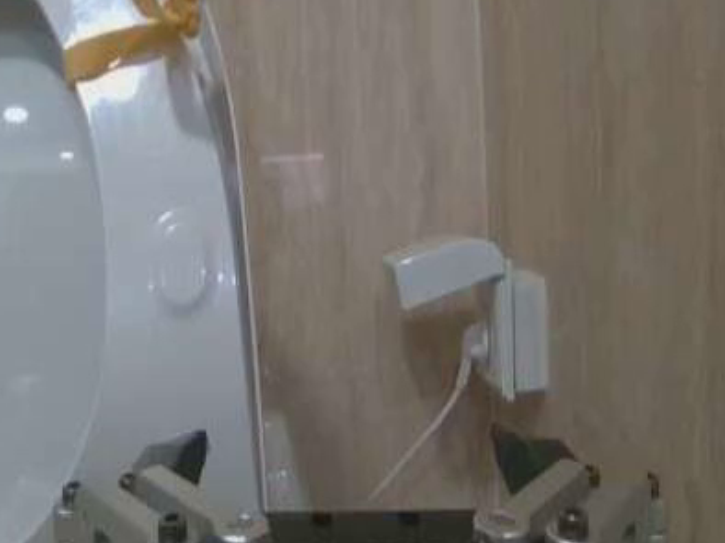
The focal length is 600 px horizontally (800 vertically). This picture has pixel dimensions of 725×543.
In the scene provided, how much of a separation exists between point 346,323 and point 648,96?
39.0cm

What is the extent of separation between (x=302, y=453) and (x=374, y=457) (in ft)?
0.291

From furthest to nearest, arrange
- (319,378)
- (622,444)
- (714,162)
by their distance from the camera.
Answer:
(319,378) > (622,444) > (714,162)

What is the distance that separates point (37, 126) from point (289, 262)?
1.146 ft

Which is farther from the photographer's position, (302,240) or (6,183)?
(302,240)

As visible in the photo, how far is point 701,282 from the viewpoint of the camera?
418 millimetres

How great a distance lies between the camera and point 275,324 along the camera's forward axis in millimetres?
721

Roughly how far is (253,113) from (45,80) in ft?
1.062

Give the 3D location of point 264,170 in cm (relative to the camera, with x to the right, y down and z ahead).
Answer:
(-12.3, -9.3, 72.5)

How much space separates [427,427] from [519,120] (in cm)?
29.8

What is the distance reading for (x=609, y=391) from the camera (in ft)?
1.747

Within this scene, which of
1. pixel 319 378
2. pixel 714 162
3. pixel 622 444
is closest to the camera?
pixel 714 162

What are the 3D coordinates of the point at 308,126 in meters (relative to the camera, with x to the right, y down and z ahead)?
(-0.070, -0.135, 0.737)

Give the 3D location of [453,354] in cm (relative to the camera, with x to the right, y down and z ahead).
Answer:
(11.1, 7.8, 75.4)

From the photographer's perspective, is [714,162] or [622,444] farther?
[622,444]

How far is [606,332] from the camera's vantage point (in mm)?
534

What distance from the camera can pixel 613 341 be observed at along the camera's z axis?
0.526 m

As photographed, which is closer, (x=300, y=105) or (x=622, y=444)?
(x=622, y=444)

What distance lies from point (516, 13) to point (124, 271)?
0.500 meters

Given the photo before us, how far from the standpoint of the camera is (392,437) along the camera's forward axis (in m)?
0.742

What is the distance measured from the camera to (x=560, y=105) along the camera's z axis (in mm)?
595

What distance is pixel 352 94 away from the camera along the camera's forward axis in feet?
2.452

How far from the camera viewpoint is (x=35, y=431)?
1.291ft
